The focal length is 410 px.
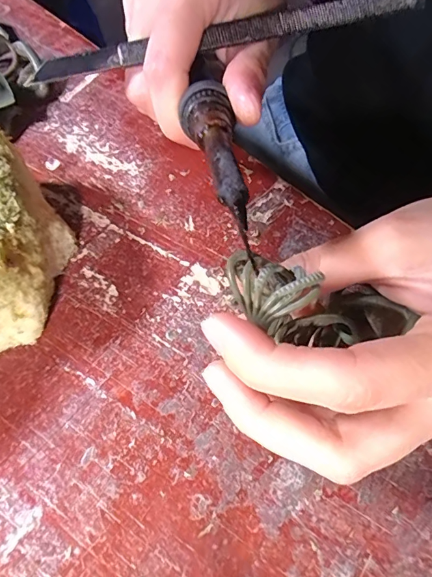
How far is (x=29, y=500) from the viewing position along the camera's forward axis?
146mm

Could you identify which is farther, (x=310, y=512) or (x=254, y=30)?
(x=254, y=30)

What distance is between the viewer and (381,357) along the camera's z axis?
10.3 cm

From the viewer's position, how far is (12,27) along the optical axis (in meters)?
0.23

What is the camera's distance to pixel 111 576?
139 millimetres

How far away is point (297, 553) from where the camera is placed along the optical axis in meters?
0.14

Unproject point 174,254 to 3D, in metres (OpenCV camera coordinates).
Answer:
(-0.019, -0.015, 0.185)

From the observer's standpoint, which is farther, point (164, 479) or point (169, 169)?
point (169, 169)

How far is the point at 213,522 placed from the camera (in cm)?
14.6

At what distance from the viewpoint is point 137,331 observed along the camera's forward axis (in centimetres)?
17.1

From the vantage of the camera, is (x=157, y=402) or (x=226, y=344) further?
(x=157, y=402)

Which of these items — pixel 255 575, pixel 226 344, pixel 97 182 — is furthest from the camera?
pixel 97 182

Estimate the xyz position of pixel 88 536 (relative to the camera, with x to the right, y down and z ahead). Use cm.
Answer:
(-4.4, 8.6, 14.3)

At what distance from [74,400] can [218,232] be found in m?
0.09

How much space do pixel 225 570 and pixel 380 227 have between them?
126 millimetres

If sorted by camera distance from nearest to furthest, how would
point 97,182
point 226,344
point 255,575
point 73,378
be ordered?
point 226,344 → point 255,575 → point 73,378 → point 97,182

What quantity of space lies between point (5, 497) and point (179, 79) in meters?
0.17

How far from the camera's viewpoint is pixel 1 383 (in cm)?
16.0

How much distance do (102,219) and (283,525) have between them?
0.477 feet

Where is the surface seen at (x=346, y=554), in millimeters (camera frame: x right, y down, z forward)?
(45, 92, 145)

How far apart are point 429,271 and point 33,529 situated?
6.16 inches

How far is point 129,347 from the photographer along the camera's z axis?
6.63 inches

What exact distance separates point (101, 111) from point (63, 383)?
14.0 centimetres
